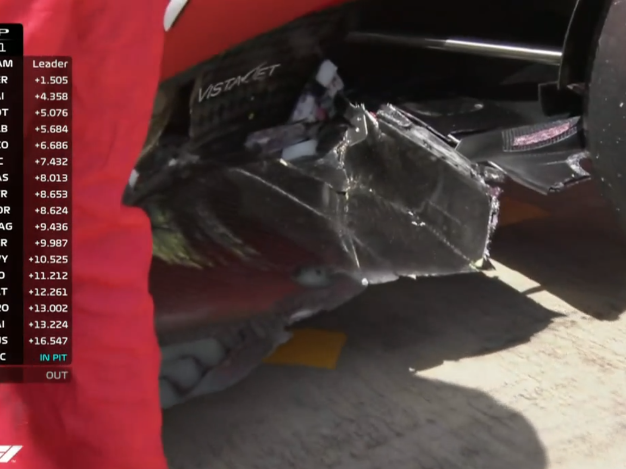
How far into the scene is the metal rod, counting from the camera? Reply in plain English. Roughly 215 cm from the viewpoint.
I need the width of the metal rod. Reply in plain English. Something like 3 cm.
